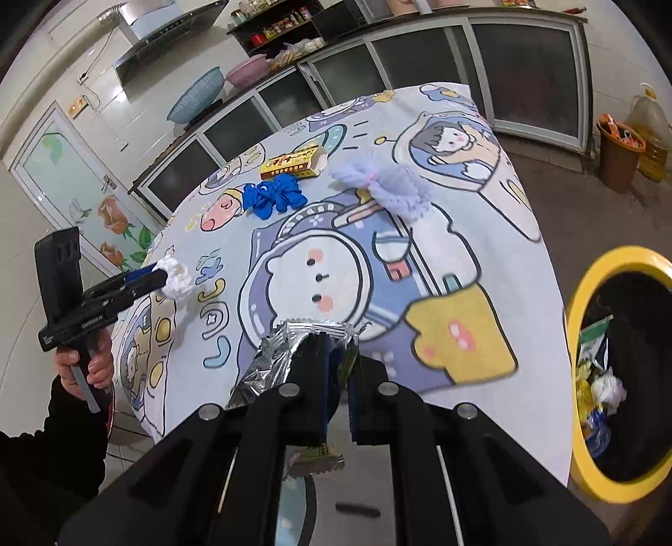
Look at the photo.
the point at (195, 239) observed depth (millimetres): 478
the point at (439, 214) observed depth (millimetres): 237
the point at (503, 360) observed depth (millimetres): 136
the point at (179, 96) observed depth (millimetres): 1425
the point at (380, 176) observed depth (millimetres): 256
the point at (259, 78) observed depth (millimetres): 1424
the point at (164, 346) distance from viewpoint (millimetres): 318
